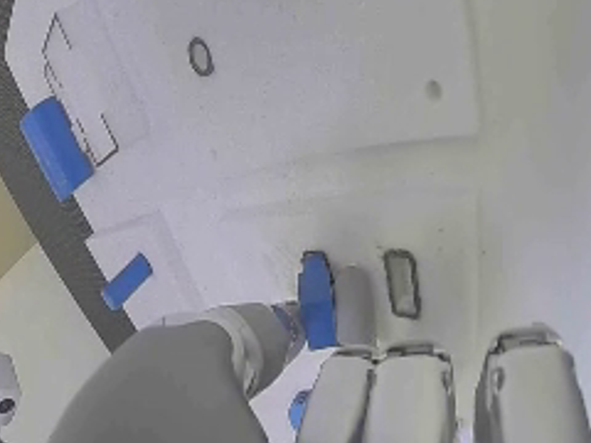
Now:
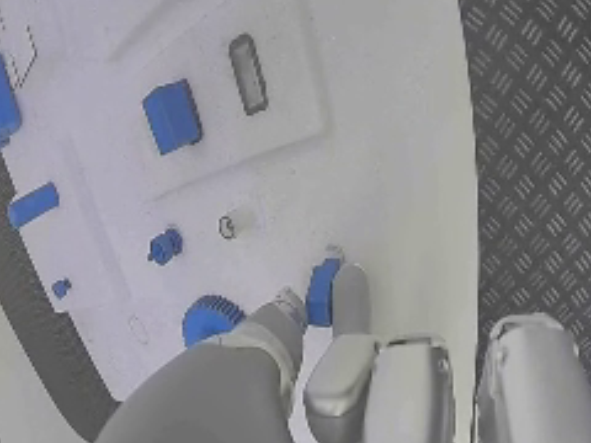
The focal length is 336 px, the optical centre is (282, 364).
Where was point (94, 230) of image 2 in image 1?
[194, 304]
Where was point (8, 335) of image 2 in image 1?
[68, 291]
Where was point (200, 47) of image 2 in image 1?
[346, 228]
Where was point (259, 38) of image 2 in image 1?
[423, 255]
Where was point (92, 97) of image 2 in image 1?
[190, 193]
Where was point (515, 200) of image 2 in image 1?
out of view
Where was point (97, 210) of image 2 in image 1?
[195, 285]
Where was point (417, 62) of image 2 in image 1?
[577, 336]
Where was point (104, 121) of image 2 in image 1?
[208, 224]
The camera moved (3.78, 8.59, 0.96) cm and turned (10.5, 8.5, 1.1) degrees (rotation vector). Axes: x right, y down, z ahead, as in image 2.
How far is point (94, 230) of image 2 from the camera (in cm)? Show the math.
Match in image 1: (194, 304)
Lens distortion: too large to triangulate
Depth by eye ≈ 21.0 cm
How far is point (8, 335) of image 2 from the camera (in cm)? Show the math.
Match in image 1: (68, 291)
Lens distortion: too large to triangulate
Depth by eye ≈ 114.4 cm
